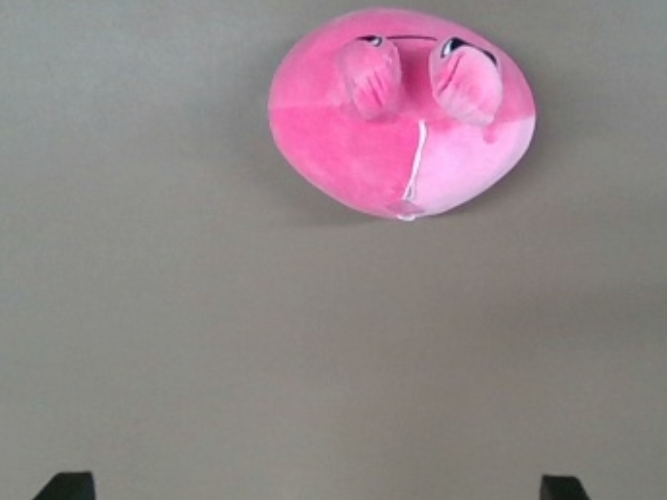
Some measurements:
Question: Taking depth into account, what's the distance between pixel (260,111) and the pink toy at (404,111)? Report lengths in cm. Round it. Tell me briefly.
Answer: Between pixel (260,111) and the pink toy at (404,111), the distance is 17 cm.

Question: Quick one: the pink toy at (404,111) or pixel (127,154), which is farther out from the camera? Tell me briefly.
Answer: Depth comparison of pixel (127,154) and the pink toy at (404,111): the farther is pixel (127,154).

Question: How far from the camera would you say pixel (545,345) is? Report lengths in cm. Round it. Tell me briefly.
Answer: Pixel (545,345) has a depth from the camera of 65 cm.

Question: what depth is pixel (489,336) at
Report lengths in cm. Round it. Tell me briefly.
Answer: The range from the camera to pixel (489,336) is 65 cm.

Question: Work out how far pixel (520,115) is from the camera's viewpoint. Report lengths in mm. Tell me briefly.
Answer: The depth of pixel (520,115) is 533 mm.

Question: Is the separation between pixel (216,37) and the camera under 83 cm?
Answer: Yes

